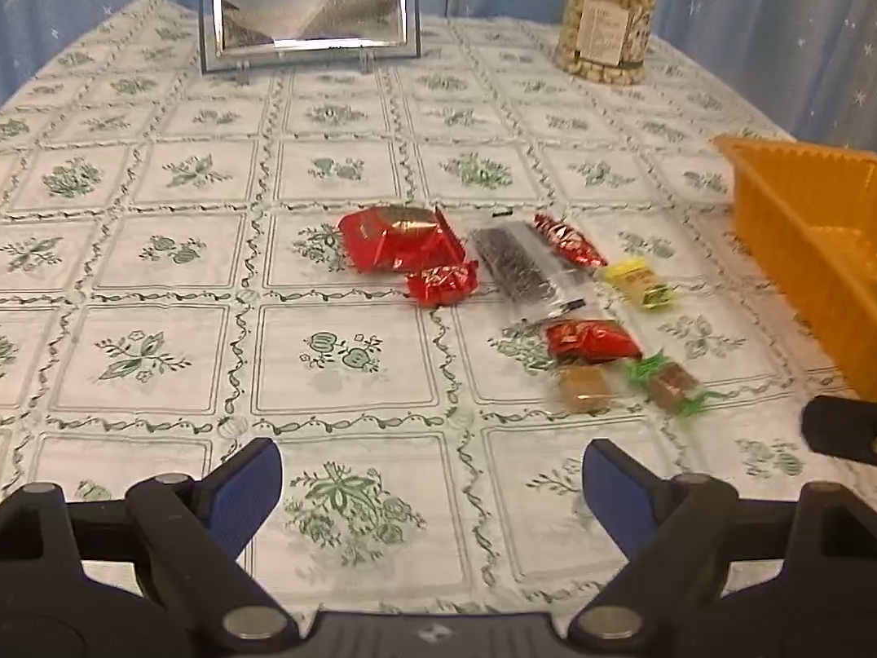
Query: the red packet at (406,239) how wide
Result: 3.7 cm
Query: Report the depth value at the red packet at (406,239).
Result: 33.4 cm
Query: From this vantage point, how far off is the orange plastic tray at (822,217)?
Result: 44.0 cm
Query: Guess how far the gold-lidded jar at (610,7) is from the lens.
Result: 57.0 cm
